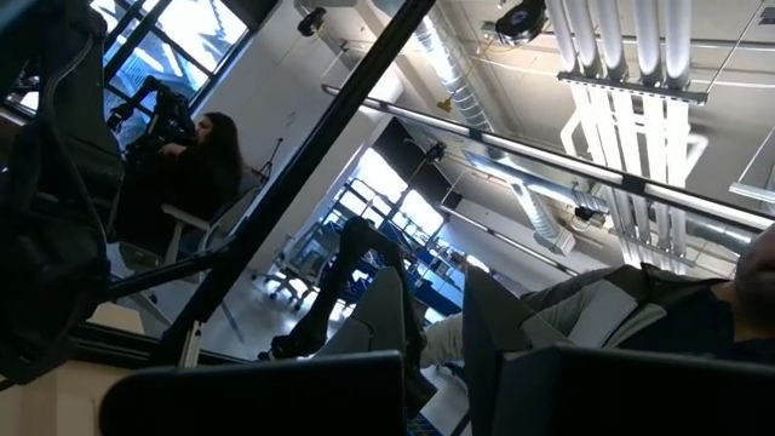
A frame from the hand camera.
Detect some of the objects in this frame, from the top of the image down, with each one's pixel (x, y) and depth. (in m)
- black ceiling camera: [310, 24], 4.366 m
- silver ventilation duct: [434, 35], 3.096 m
- silver ventilation duct: [648, 61], 1.834 m
- silver ventilation duct: [682, 78], 1.804 m
- black ceiling camera: [435, 154], 5.365 m
- fluorescent ceiling light: [550, 159], 2.654 m
- window: [373, 170], 5.064 m
- silver ventilation duct: [537, 183], 4.039 m
- window: [350, 201], 4.999 m
- window: [415, 207], 5.300 m
- black ceiling camera: [584, 213], 4.117 m
- fluorescent ceiling light: [748, 219], 1.882 m
- black metal frame: [227, 265], 0.647 m

